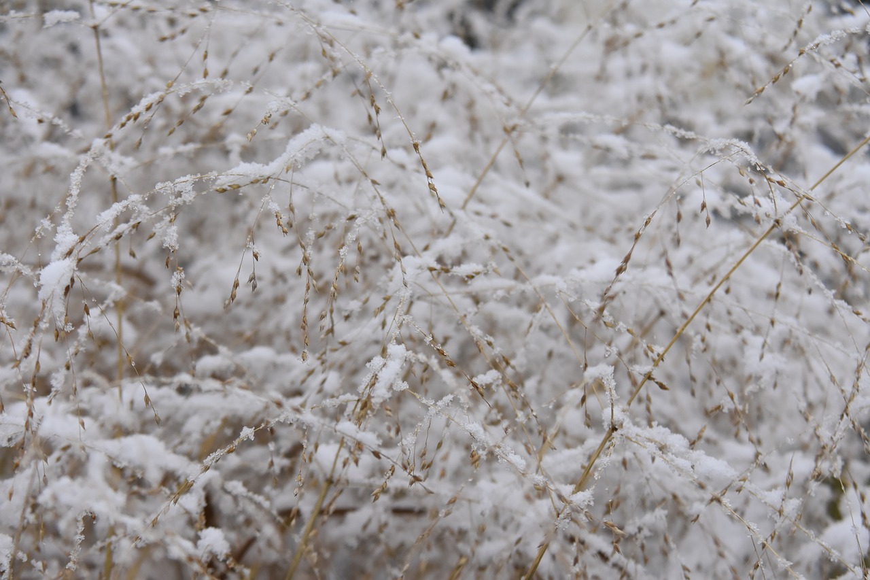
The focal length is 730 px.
### Q: distance between the clump of snow near column 56, row 288 and the spot at pixel column 391, row 360? Tell me briefly.
About 11.4 cm.

### Camera distance of the clump of snow near column 56, row 288? Tell me briefly.
About 24.3 cm from the camera.

### What is the depth value of the spot at pixel column 391, row 360? Tell me briefly.
Approximately 25.3 cm.

### How far off is the spot at pixel column 767, row 364 from whoever took this picture? Tell me briefly.
Depth: 31.1 cm.

